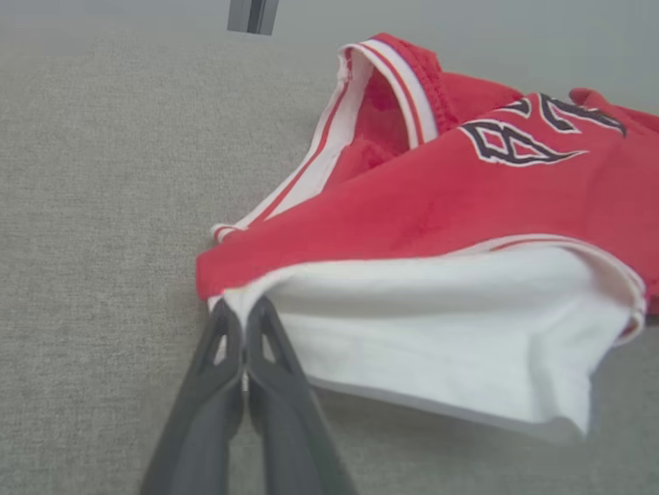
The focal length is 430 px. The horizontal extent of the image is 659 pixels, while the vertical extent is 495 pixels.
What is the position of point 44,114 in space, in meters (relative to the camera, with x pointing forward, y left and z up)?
(0.205, 0.148, 0.071)

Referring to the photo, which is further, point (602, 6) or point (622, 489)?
point (602, 6)

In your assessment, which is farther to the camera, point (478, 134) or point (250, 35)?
point (250, 35)

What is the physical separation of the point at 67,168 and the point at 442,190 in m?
0.167

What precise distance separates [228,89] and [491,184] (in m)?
0.170

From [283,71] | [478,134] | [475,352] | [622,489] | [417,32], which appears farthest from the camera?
[417,32]

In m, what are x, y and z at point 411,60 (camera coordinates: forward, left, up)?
(0.233, -0.041, 0.094)

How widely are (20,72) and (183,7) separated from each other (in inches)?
17.66

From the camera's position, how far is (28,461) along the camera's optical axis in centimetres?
10.7

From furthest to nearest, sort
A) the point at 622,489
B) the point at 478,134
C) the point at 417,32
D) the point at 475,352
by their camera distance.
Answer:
the point at 417,32 > the point at 478,134 > the point at 622,489 > the point at 475,352

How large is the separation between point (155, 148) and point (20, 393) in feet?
0.441

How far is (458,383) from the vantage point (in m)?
0.128

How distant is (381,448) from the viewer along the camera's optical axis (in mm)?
149

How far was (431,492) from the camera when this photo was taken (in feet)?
0.477

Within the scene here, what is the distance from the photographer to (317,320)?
0.416 ft

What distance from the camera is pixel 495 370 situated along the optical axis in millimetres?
132

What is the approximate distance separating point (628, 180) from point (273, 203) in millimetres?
176

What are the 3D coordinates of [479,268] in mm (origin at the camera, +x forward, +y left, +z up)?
(139, -45, -7)

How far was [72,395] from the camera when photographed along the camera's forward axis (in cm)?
12.2

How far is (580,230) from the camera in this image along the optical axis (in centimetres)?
19.2

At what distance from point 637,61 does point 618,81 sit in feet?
0.137

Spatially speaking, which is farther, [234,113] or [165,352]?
[234,113]

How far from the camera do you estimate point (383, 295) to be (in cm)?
13.0
